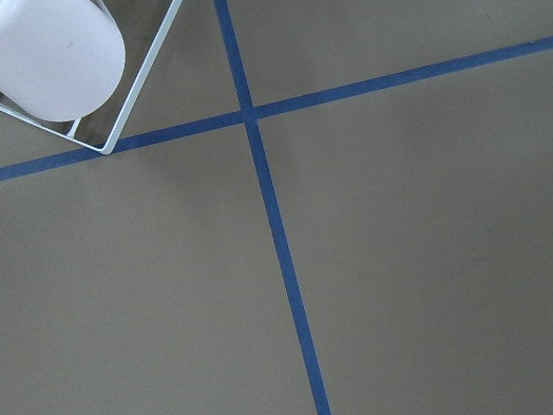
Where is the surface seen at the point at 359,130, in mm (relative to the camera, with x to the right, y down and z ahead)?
(65, -60, 383)

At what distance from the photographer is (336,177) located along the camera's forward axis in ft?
1.25

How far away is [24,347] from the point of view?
0.37 metres

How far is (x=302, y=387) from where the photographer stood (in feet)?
1.20

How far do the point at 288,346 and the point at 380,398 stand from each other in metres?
0.08

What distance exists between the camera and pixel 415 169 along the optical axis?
380 mm

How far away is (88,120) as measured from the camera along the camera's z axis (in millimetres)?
383

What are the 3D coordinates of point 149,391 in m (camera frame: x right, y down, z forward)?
(-0.095, 0.137, 0.366)

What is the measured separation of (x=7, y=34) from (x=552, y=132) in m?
0.37

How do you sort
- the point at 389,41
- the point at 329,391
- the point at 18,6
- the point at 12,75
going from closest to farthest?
the point at 18,6 → the point at 12,75 → the point at 329,391 → the point at 389,41

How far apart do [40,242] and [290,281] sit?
7.50 inches

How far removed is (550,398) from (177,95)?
370 mm

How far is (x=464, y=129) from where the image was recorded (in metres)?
0.38

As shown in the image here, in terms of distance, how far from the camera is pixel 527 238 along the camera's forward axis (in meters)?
0.38

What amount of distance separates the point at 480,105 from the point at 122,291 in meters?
0.31

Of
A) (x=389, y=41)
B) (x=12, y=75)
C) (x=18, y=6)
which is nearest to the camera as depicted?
(x=18, y=6)

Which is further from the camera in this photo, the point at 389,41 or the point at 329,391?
the point at 389,41

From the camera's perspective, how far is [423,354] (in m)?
0.37

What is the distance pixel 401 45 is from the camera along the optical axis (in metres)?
0.39

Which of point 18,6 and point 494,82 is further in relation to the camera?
point 494,82

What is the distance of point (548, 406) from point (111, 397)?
0.33 meters

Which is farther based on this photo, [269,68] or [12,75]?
[269,68]

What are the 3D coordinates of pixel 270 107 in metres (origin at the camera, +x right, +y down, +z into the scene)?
(-0.004, -0.078, 0.385)
